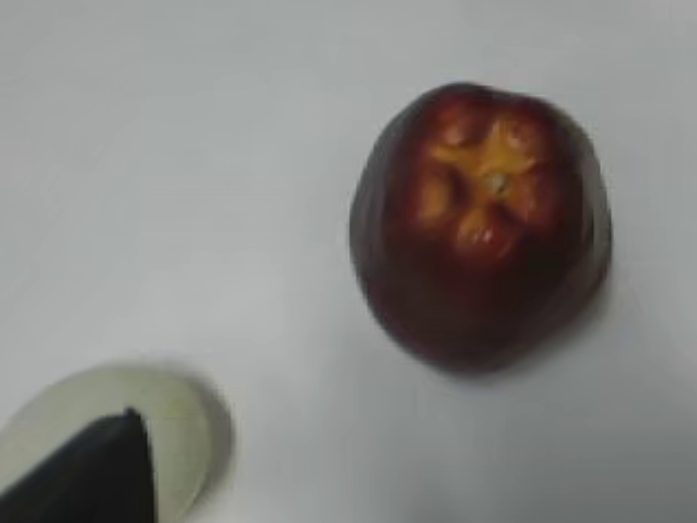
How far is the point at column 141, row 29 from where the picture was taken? Around 324 millimetres.
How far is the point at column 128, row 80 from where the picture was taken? Around 322 millimetres.
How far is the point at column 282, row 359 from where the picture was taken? Around 306 millimetres.
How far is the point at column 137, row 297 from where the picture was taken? Around 313 millimetres.
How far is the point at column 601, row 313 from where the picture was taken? Around 302 millimetres.
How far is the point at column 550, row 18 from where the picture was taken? Around 318 millimetres.
